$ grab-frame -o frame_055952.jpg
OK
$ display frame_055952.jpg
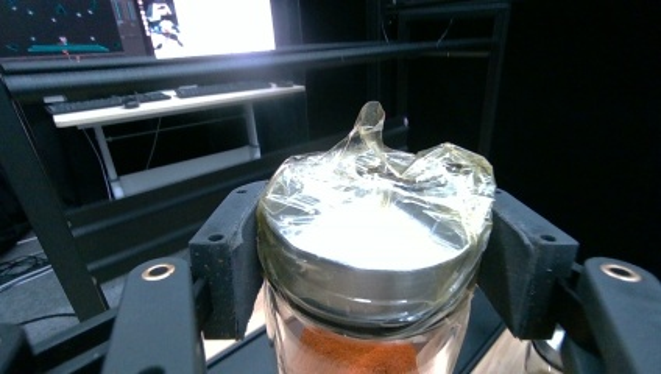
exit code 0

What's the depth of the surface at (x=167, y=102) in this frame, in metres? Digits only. 1.51
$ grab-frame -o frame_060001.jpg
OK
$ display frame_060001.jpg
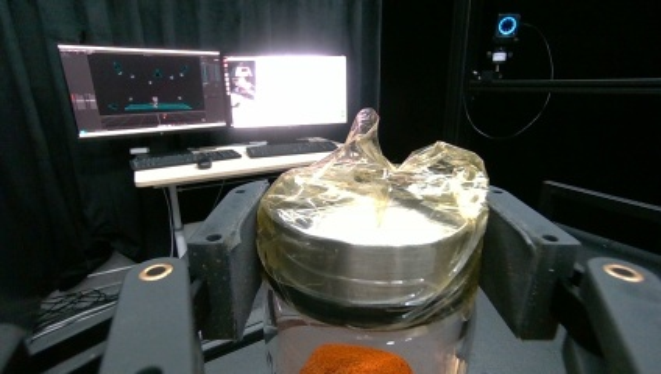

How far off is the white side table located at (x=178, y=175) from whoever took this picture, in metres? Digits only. 1.35
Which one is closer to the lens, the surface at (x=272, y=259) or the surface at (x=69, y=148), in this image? surface at (x=272, y=259)
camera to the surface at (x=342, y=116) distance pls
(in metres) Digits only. 1.98
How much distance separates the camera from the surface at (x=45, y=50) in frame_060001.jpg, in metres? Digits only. 1.49
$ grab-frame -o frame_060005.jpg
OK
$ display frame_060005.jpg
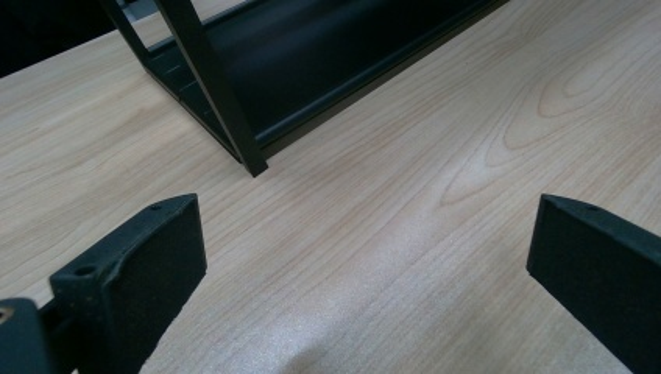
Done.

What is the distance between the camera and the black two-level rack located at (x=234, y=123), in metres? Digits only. 0.12
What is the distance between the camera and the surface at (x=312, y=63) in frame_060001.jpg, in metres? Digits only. 1.85
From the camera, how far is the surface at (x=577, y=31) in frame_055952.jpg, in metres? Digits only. 0.93
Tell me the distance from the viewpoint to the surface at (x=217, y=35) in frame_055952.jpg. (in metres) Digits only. 1.82
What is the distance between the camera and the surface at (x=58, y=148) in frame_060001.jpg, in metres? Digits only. 1.58
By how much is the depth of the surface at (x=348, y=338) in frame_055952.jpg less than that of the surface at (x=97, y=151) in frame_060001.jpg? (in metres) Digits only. 1.56
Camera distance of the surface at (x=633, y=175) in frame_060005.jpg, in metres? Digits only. 0.10
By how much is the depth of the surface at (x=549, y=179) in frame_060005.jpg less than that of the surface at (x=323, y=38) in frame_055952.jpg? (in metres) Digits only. 1.32
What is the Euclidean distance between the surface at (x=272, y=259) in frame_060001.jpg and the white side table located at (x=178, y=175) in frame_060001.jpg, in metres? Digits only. 1.39
